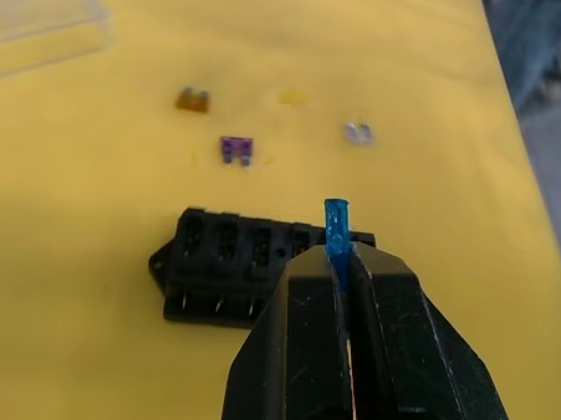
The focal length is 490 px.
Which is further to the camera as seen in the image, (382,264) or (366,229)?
(366,229)

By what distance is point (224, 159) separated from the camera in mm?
275

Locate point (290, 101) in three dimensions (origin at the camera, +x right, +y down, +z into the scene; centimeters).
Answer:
(0.6, -7.1, 32.0)

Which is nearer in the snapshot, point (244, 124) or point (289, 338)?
point (289, 338)

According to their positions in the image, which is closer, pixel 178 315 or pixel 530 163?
pixel 178 315

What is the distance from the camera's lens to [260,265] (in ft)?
0.680

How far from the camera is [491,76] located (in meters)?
0.388

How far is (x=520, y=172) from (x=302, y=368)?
312 mm

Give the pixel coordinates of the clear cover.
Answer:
(15, 30)

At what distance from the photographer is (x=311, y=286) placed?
0.236 ft

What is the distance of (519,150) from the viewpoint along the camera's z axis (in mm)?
338

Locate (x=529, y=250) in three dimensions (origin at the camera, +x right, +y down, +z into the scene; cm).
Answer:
(14.9, 2.4, 28.7)

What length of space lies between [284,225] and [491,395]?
0.161 metres

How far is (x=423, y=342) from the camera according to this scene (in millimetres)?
65

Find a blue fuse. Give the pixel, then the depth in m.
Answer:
(337, 224), 0.094 m

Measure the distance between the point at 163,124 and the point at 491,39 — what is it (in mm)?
305

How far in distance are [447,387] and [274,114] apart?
0.863ft

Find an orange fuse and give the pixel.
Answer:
[190, 101]

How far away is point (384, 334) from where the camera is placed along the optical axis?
6.6 cm

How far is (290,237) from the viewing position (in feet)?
0.710
